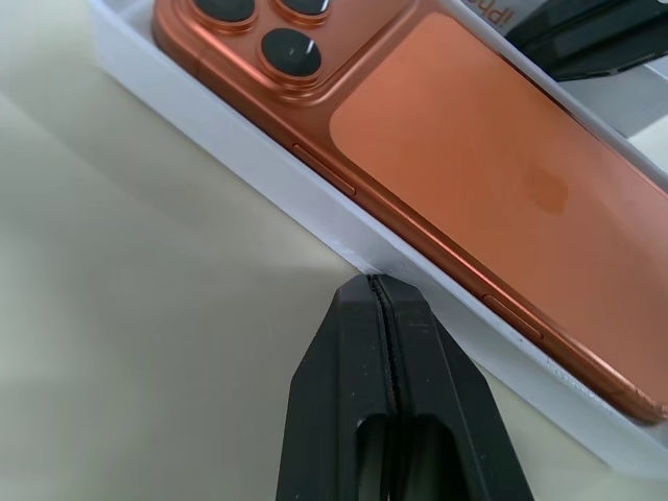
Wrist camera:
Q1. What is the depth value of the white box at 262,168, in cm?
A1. 9.1 cm.

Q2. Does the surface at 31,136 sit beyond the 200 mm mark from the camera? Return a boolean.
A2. False

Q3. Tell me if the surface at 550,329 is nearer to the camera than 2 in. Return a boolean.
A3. False

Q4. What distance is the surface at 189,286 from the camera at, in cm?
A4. 9.4 cm.

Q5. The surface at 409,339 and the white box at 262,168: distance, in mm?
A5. 50 mm.

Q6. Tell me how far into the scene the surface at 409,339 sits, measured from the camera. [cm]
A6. 6.6 cm.

